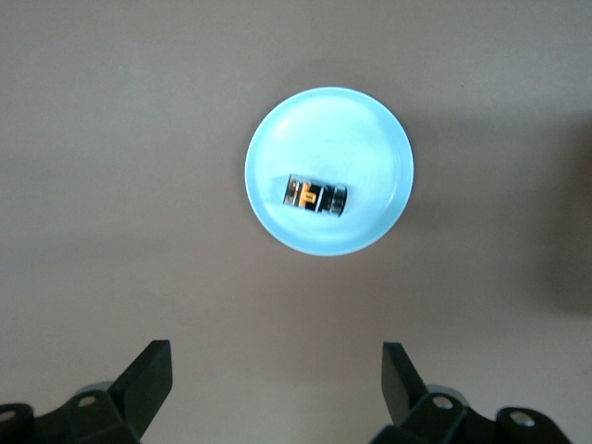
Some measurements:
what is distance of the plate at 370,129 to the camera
39.1 centimeters
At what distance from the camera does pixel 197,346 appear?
48.7 centimeters
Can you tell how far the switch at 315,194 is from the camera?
38.3 centimeters
